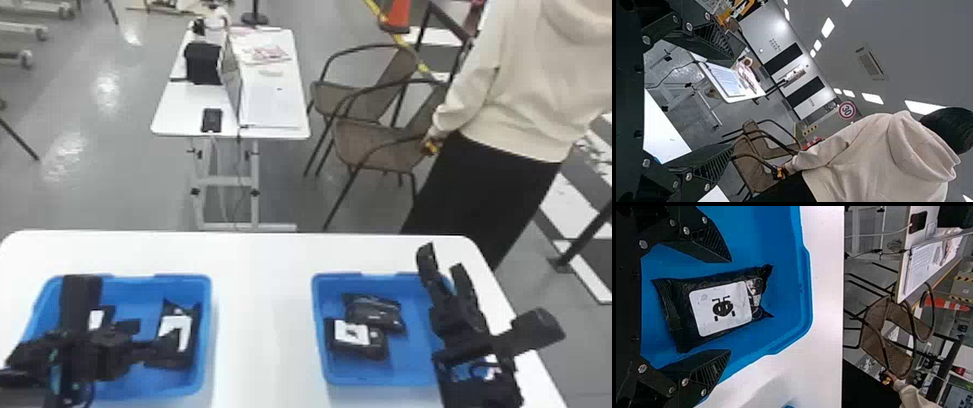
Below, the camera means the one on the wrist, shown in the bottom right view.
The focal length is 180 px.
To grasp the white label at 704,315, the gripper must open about 6.7 centimetres.
